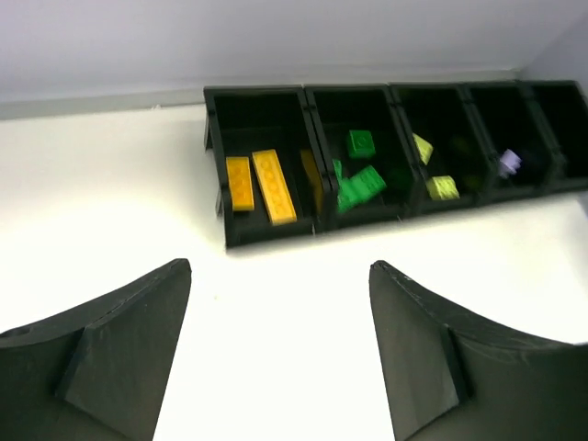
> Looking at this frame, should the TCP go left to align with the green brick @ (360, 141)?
no
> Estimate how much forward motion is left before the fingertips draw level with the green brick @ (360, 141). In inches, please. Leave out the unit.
12.8
